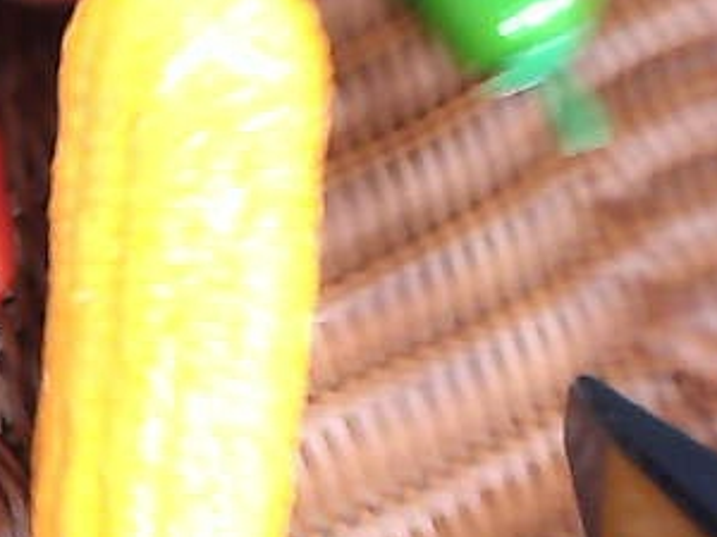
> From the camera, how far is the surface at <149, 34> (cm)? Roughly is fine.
17
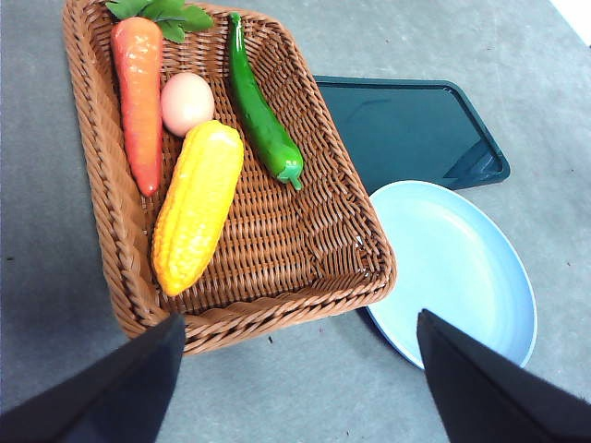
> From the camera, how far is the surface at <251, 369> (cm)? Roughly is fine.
30
